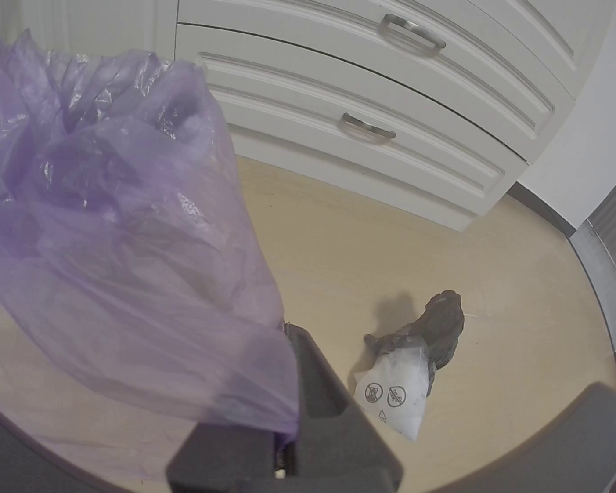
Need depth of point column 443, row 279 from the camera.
47.0cm.
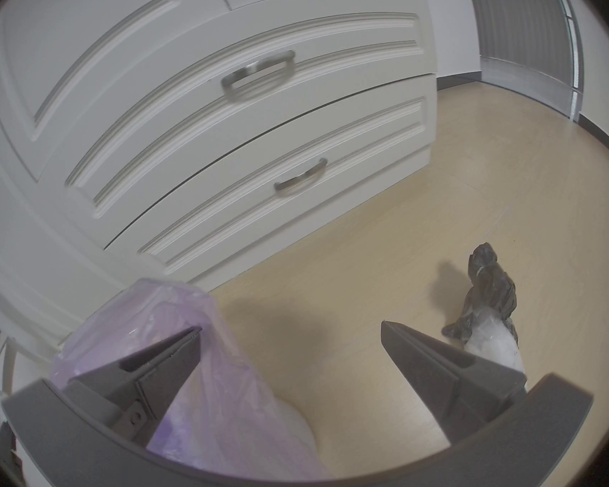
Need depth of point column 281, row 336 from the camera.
32.5cm.
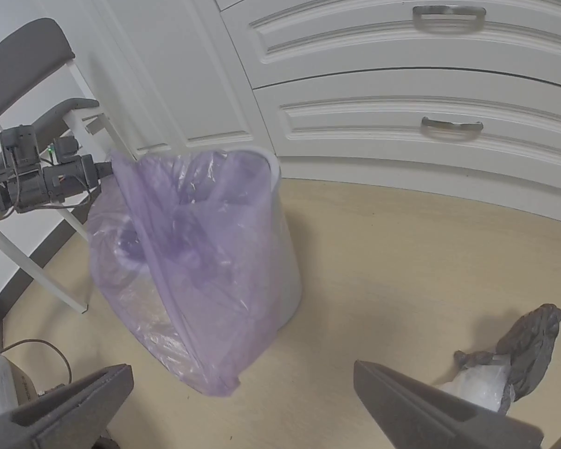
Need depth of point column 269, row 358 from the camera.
34.1cm.
